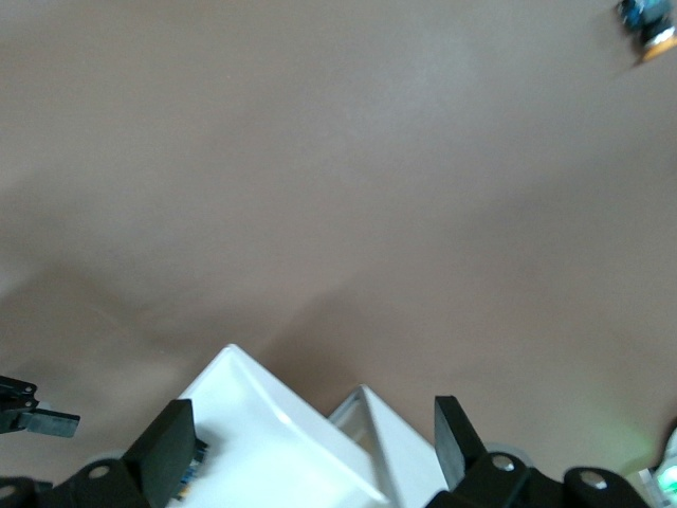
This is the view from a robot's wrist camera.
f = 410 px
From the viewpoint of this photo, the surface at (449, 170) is 50.4 cm away.
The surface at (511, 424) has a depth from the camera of 55.6 cm.
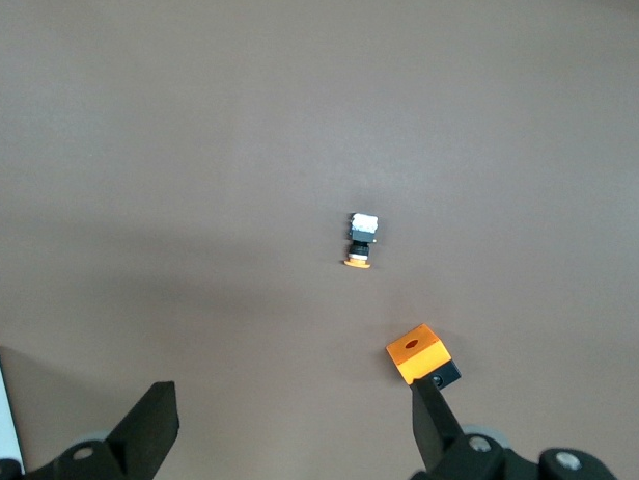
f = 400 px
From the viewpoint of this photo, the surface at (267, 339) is 61.8 cm away.
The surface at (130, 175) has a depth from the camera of 57.9 cm.
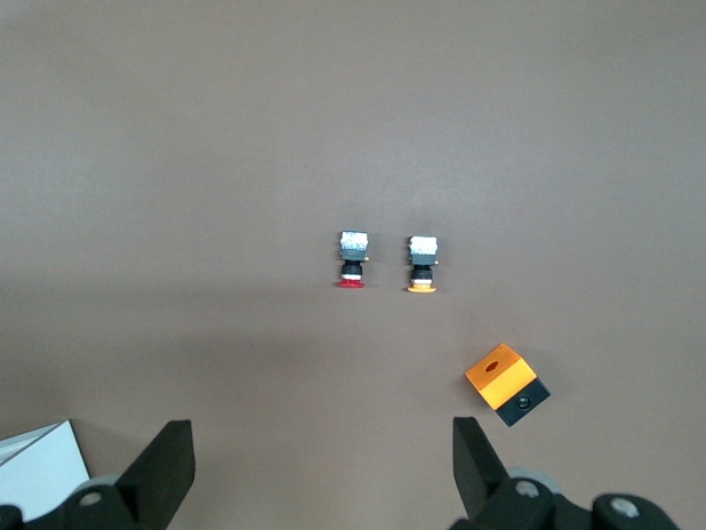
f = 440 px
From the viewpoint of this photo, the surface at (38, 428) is 64.8 cm away.
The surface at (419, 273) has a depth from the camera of 61.0 cm.
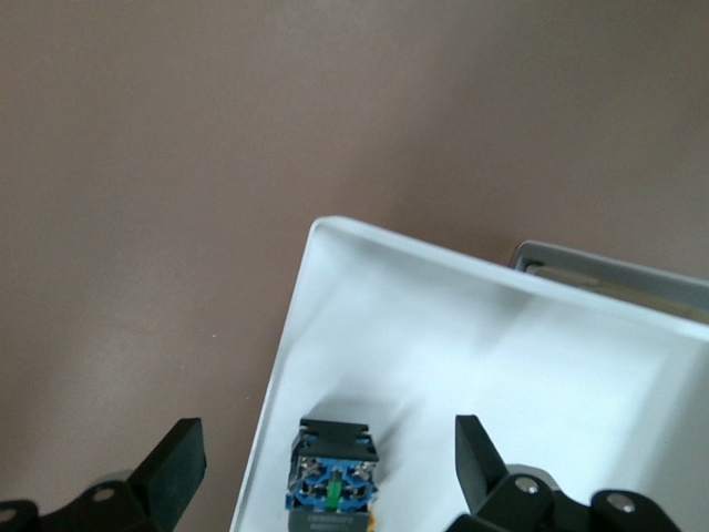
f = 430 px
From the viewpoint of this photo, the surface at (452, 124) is 32.0 cm away.
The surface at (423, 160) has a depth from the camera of 32.3 cm.
